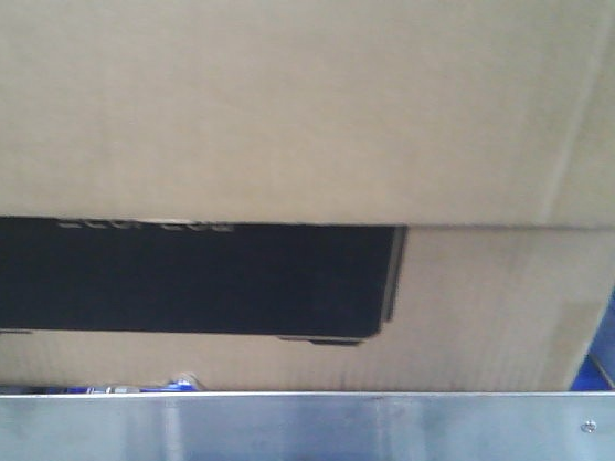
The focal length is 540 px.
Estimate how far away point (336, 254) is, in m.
0.269
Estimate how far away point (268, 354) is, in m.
0.302
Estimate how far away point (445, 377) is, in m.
0.307
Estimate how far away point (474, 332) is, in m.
0.291
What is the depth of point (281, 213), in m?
0.243
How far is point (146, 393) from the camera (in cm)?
31.5
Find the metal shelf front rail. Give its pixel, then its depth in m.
(95, 440), 0.331 m
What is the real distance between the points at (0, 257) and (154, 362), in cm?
9.7
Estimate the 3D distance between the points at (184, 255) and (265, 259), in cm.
4.0
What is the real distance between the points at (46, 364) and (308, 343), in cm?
14.9
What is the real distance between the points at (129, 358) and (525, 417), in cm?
23.1
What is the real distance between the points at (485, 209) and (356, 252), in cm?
6.2
